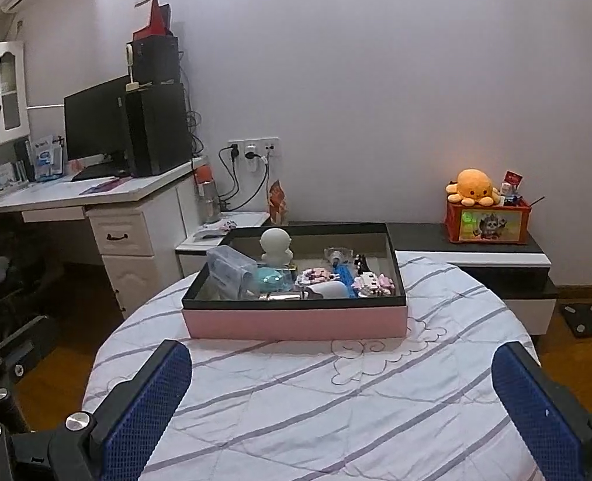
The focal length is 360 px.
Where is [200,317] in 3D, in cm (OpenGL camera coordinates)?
(-12.3, -9.7, -44.0)

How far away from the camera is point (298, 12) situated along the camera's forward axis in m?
1.296

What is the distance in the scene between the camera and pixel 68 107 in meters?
1.568

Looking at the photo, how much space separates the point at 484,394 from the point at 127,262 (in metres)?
1.350

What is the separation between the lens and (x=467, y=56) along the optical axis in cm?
119.7

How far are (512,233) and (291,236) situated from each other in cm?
103.6

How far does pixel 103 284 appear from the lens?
82.49 inches

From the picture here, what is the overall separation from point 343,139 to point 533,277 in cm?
95.2

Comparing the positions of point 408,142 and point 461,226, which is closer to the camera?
point 461,226

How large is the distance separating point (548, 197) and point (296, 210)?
1167 mm

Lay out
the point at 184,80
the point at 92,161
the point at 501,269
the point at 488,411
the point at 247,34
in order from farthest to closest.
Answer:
the point at 92,161, the point at 184,80, the point at 247,34, the point at 501,269, the point at 488,411

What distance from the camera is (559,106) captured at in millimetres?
1153

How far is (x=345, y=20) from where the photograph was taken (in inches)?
49.88

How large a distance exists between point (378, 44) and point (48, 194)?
5.469 ft

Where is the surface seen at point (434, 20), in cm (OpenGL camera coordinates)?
(52.9, 89.3, -117.3)

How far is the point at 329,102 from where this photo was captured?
1423 mm

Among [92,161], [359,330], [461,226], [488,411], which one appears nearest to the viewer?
[488,411]

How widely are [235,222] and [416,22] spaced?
1.148 meters

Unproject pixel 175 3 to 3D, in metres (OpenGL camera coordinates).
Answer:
(-0.616, 1.122, -1.389)

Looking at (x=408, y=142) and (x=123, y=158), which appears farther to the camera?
(x=123, y=158)

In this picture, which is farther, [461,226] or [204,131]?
[204,131]

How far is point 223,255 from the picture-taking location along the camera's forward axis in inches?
19.01

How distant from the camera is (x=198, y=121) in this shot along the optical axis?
62.91 inches
